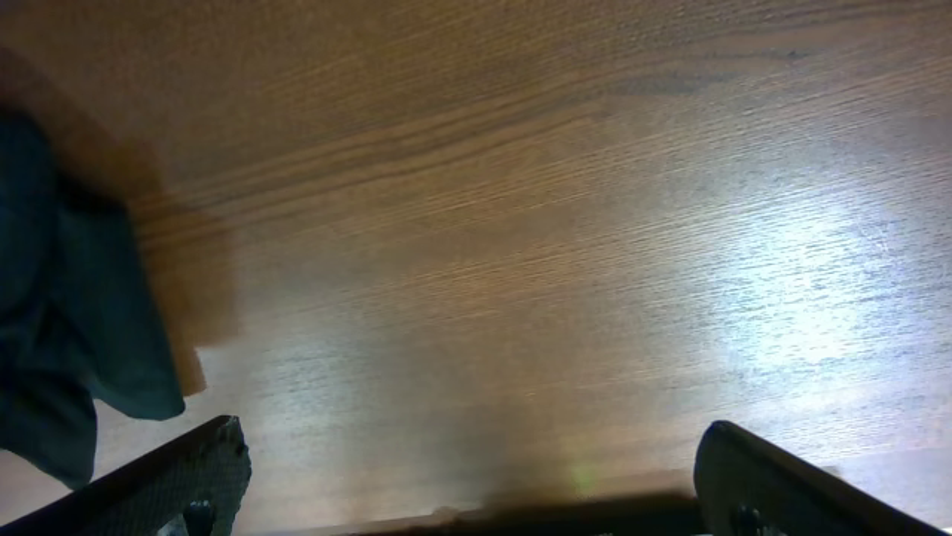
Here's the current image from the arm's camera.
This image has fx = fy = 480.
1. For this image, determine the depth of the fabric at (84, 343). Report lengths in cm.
33.3 centimeters
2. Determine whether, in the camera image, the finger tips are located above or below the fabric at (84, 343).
below
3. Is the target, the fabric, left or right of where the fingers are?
left
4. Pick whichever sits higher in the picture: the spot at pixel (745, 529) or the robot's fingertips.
the robot's fingertips
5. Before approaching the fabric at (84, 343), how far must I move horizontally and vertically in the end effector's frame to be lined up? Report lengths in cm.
27.2 centimeters to the left and 11.6 centimeters down
